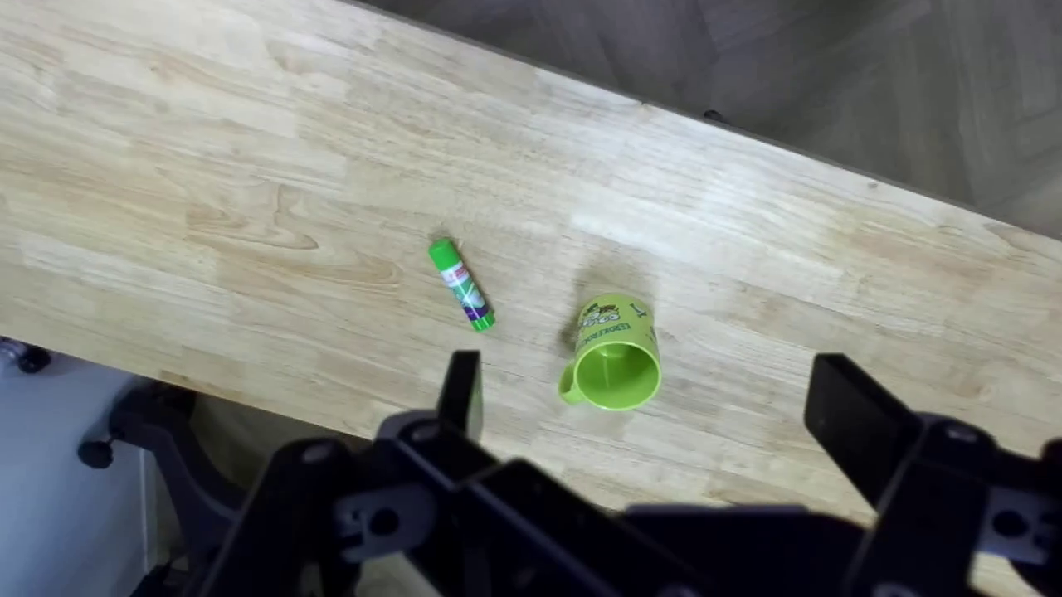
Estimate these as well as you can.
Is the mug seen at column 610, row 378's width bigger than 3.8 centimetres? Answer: Yes
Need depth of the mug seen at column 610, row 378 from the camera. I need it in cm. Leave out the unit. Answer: 65.3
